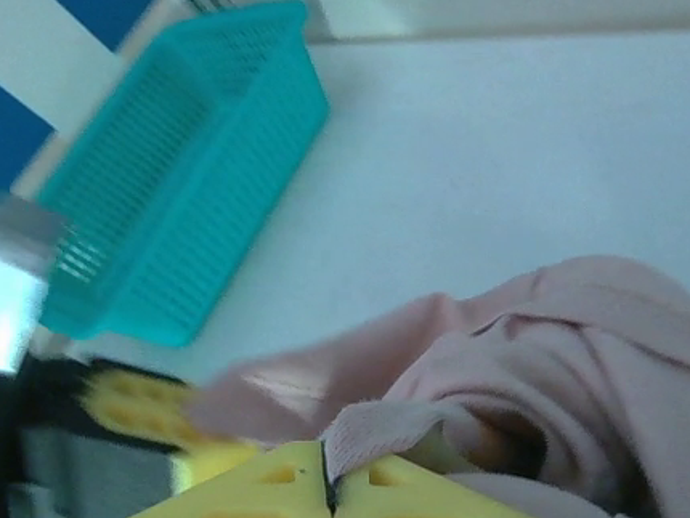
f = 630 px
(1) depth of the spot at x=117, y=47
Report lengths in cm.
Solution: 69.5
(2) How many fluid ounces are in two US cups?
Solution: 16 fluid ounces
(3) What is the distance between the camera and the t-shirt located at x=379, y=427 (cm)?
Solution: 9.2
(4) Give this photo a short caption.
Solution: Robot gripper grasping pink cloth
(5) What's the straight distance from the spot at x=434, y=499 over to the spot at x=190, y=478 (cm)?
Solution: 14.4
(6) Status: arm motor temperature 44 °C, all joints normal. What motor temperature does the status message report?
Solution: 44 °C
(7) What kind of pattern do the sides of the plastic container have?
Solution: A grid of small holes
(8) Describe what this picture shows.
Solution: Yellow gripper fingers hold a piece of crumpled pink fabric over a white surface, with an empty teal plastic basket nearby.
